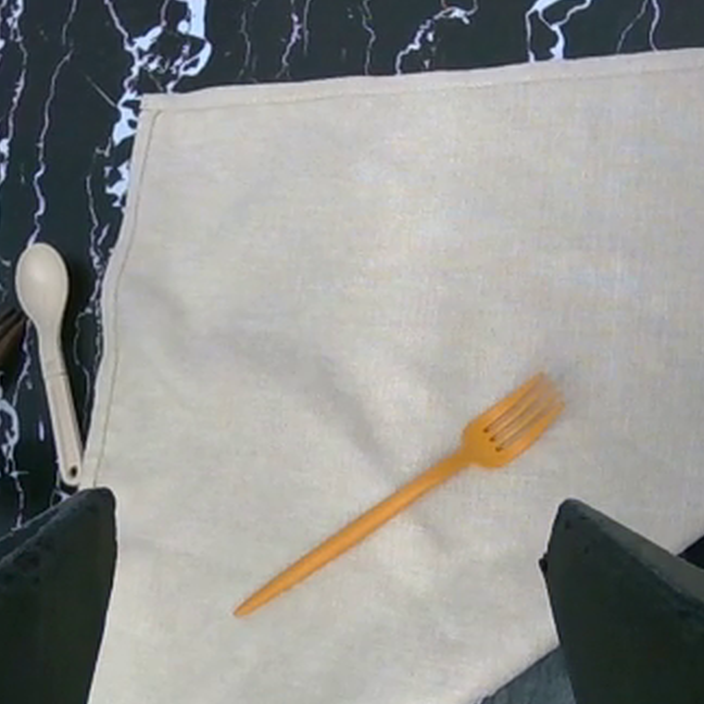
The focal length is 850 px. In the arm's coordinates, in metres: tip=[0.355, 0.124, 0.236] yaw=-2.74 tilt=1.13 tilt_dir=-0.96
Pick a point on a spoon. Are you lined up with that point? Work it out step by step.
Spoon: at (44, 287)
Going straight down, the gripper lands at: (544, 557)
Error right in the picture ≈ -0.260 m
Error up in the picture ≈ 0.151 m
Picture right, in the arm's axes = (cos(yaw), sin(yaw)) = (cos(-2.74), sin(-2.74)) = (-0.920, -0.391)
Picture up, in the arm's axes = (-sin(yaw), cos(yaw)) = (0.391, -0.920)
Move = error right × picture right + error up × picture up = -0.260 × (-0.920, -0.391) + 0.151 × (0.391, -0.920) = (0.298, -0.037) m
Target = tip + move = (0.355, 0.124) + (0.298, -0.037) = (0.653, 0.087) m
Distance to move = √(0.298² + (-0.037)²) = 0.300 m
Lined up (within 0.02 m)? 0.300 ≥ 0.02, so no
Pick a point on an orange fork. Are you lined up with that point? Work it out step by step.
Orange fork: at (518, 420)
Going straight down, the gripper lands at: (544, 557)
Error right in the picture ≈ -0.007 m
Error up in the picture ≈ 0.057 m
Picture right, in the arm's axes = (cos(yaw), sin(yaw)) = (cos(-2.74), sin(-2.74)) = (-0.920, -0.391)
Picture up, in the arm's axes = (-sin(yaw), cos(yaw)) = (0.391, -0.920)
Move = error right × picture right + error up × picture up = -0.007 × (-0.920, -0.391) + 0.057 × (0.391, -0.920) = (0.029, -0.050) m
Target = tip + move = (0.355, 0.124) + (0.029, -0.050) = (0.384, 0.074) m
Distance to move = √(0.029² + (-0.050)²) = 0.058 m
Lined up (within 0.02 m)? 0.058 ≥ 0.02, so no
